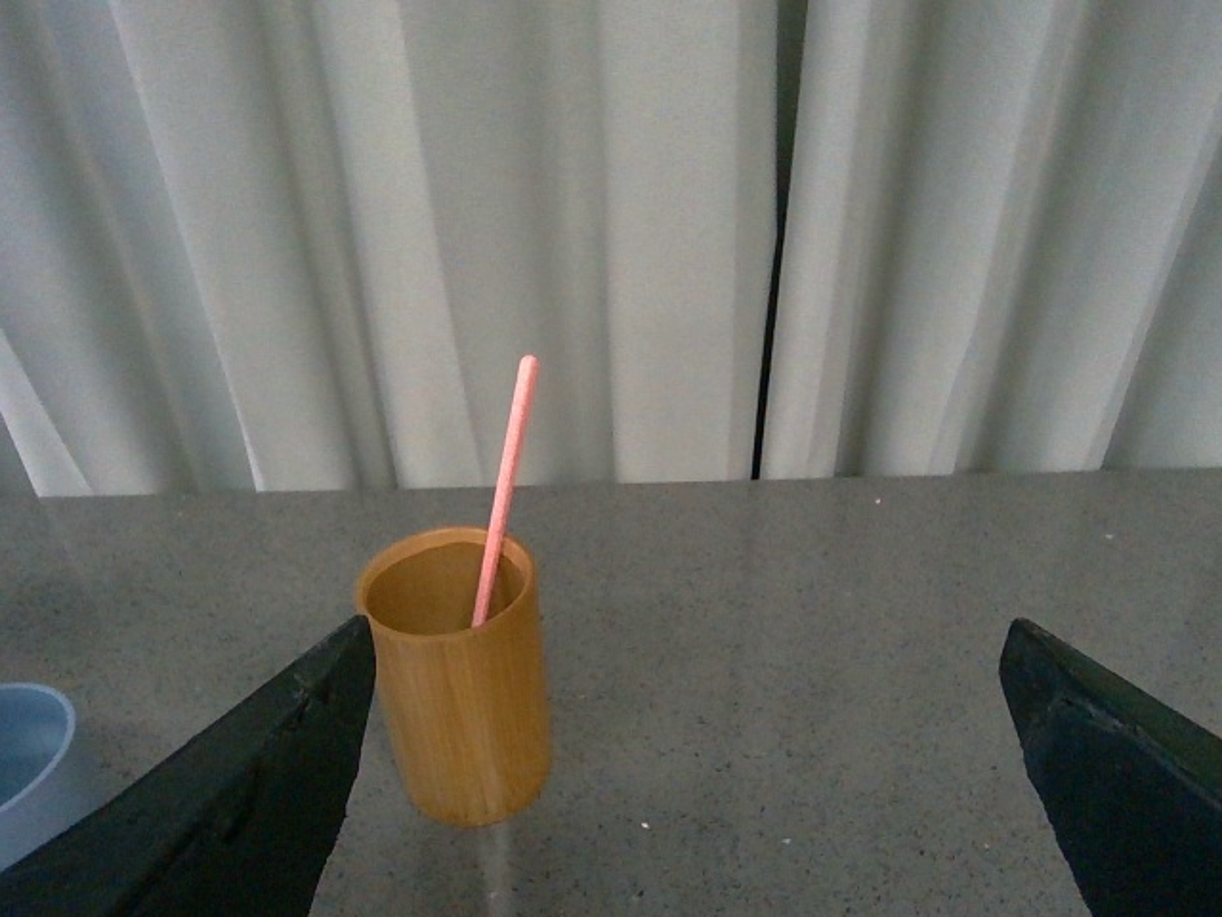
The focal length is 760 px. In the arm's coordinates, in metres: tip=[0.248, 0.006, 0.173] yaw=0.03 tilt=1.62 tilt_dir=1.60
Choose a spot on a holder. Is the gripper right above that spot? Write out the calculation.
Holder: pixel (461, 694)
Where the gripper would land: below the picture
Gap right in the picture ≈ -0.078 m
Gap up in the picture ≈ 0.165 m
Picture right, in the arm's axes = (cos(yaw), sin(yaw)) = (cos(0.03), sin(0.03)) = (1.000, 0.030)
Picture up, in the arm's axes = (-sin(yaw), cos(yaw)) = (-0.030, 1.000)
Move = gap right · picture right + gap up · picture up = -0.078 · (1.000, 0.030) + 0.165 · (-0.030, 1.000) = (-0.083, 0.163) m
Target = tip + move = (0.248, 0.006) + (-0.083, 0.163) = (0.165, 0.169) m
Distance to move = √((-0.083)² + 0.163²) = 0.183 m
Lined up (within 0.02 m)? 0.183 ≥ 0.02, so no
